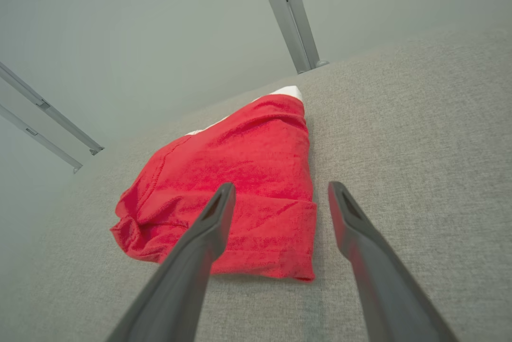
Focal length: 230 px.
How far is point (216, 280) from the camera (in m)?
0.182
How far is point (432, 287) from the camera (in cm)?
12.5
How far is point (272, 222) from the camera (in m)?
0.151
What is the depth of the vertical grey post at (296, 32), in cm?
58.8
